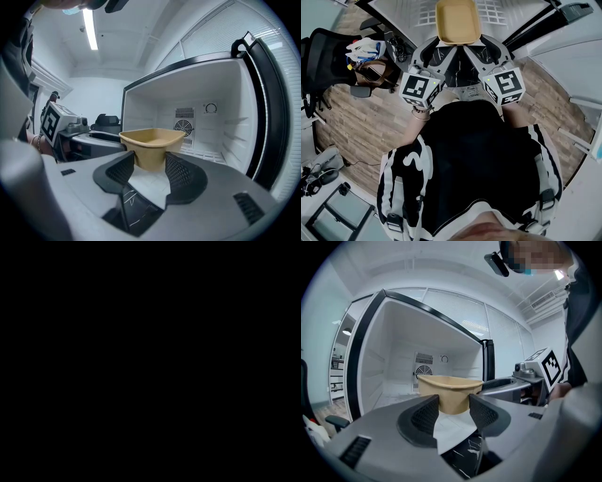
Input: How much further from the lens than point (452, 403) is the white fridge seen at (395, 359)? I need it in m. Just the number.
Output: 0.162
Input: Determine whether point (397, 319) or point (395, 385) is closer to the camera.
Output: point (397, 319)
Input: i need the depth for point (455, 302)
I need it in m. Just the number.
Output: 0.964
